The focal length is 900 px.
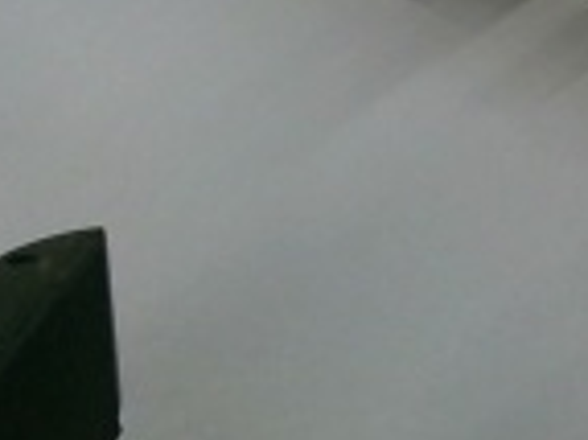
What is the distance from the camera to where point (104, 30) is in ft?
0.910

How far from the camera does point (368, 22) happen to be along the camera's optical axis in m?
0.260

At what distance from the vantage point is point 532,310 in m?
0.192

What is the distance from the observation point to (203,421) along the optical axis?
0.624 ft

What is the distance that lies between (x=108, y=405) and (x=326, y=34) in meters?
0.180

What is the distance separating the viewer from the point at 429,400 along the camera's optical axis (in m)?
0.183

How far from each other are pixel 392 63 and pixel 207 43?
0.057 m

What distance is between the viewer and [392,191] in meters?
0.219

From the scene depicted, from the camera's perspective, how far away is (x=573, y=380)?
0.181m

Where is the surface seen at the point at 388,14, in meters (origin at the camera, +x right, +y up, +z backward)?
(0.028, 0.060, -0.261)

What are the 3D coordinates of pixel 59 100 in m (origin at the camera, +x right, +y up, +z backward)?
(-0.066, 0.034, -0.261)

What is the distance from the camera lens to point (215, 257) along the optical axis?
0.710 ft

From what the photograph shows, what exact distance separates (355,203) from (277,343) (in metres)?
0.042

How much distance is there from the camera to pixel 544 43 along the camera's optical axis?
9.55 inches

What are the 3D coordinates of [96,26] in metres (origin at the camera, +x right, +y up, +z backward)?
(-0.060, 0.059, -0.279)
